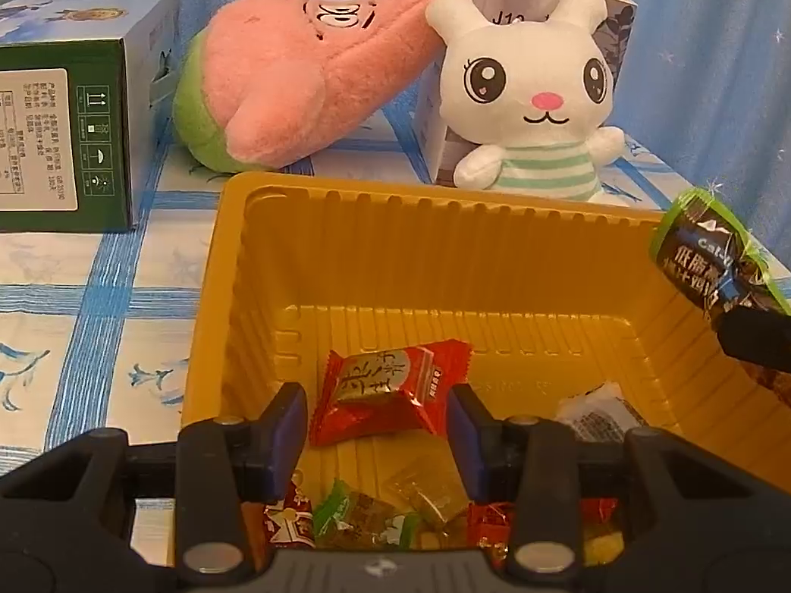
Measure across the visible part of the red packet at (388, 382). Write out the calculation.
True size ≈ 3.5 cm
Endpoints: (386, 350), (393, 431)
Apparent size = √((393 - 386)² + (431 - 350)²) = 81 px
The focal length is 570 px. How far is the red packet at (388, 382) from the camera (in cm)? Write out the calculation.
Distance from the camera = focal length × true size / apparent size = 570 × 3.5 / 81 = 24.6 cm
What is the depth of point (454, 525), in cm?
20.7
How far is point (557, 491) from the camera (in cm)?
7.4
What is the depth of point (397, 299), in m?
0.310
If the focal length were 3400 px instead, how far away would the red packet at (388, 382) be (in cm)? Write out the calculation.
Distance from the camera = focal length × true size / apparent size = 3400 × 3.5 / 81 = 146.9 cm
